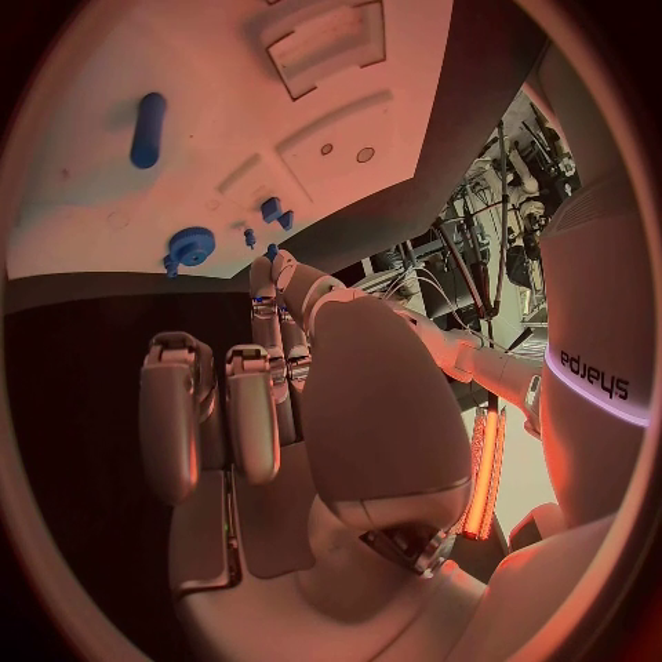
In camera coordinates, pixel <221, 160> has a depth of 12.1 cm.
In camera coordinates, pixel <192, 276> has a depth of 29.7 cm.
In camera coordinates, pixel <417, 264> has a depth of 129.1 cm.
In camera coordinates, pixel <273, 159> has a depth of 14.6 cm.
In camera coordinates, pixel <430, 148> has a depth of 18.9 cm.
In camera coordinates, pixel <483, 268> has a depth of 54.8 cm.
